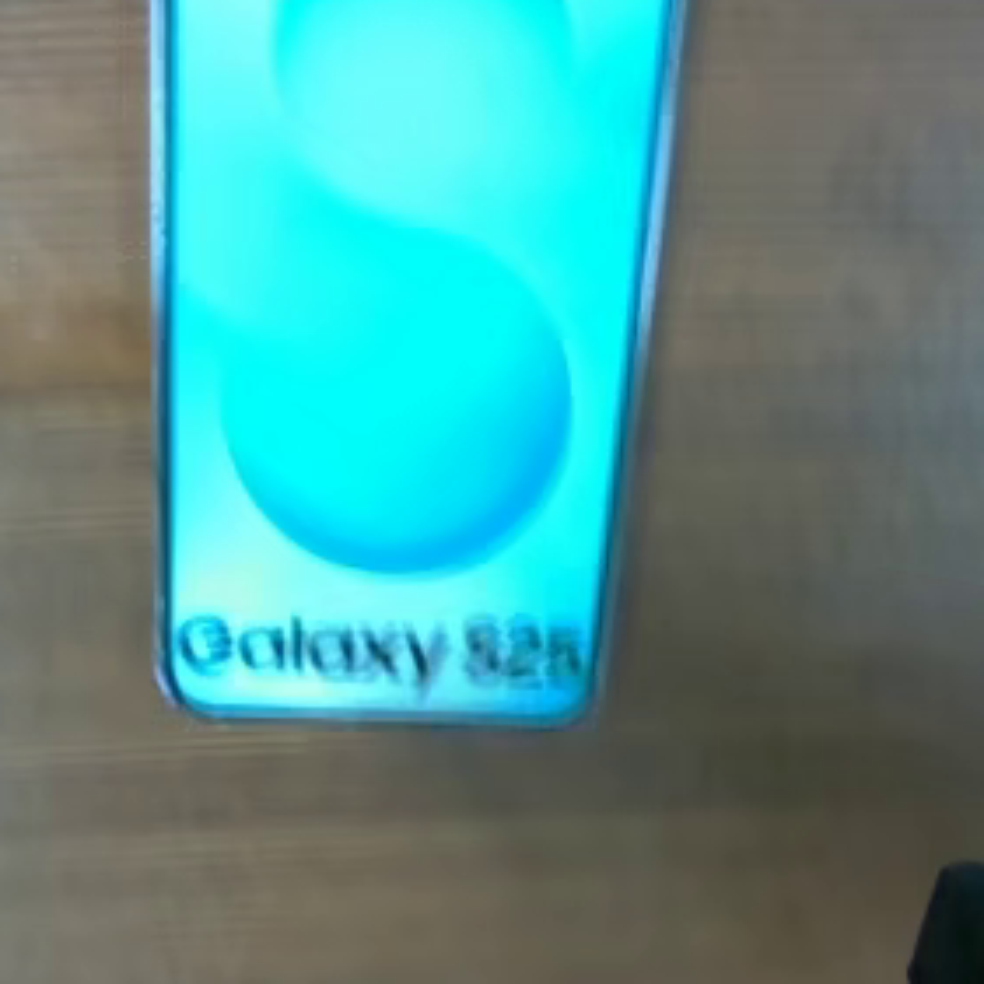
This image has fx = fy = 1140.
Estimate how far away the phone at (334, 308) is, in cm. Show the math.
Real span: about 7.1 cm
Edges: (159, 308), (649, 308)
Span in pixels = 649 - 159 = 490 px
Distance from the camera = focal length * real span / span in pixels = 1140 * 7.1 / 490 = 16.5 cm
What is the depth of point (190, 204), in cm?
15.8
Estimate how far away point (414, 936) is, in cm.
20.5
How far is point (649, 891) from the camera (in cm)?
20.6
